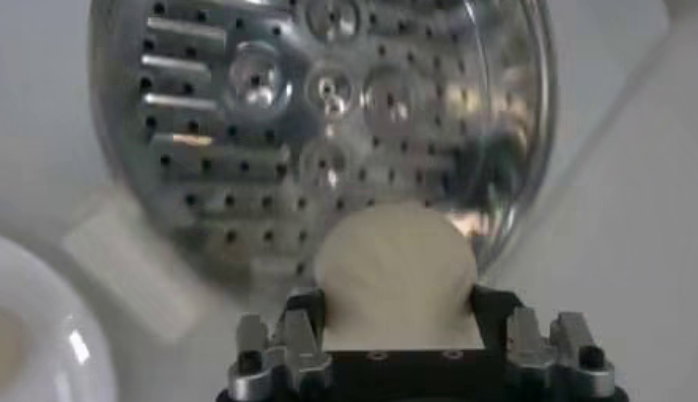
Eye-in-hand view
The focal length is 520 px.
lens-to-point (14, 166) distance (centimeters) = 42
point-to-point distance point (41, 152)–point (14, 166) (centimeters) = 2
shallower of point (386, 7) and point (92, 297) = point (386, 7)
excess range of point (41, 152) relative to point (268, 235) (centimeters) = 7
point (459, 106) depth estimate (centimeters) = 40
